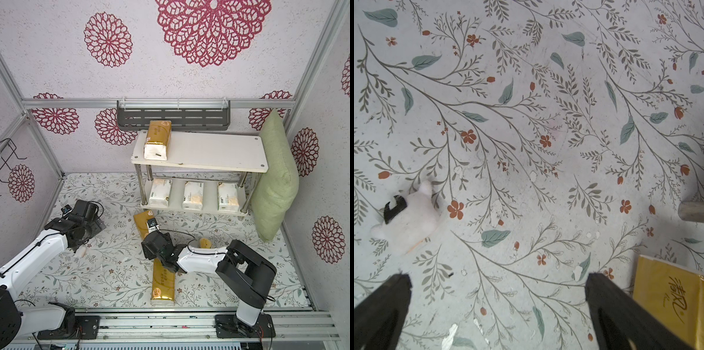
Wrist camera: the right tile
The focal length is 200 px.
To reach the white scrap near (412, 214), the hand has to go left.
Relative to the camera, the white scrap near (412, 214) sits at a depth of 17 centimetres.
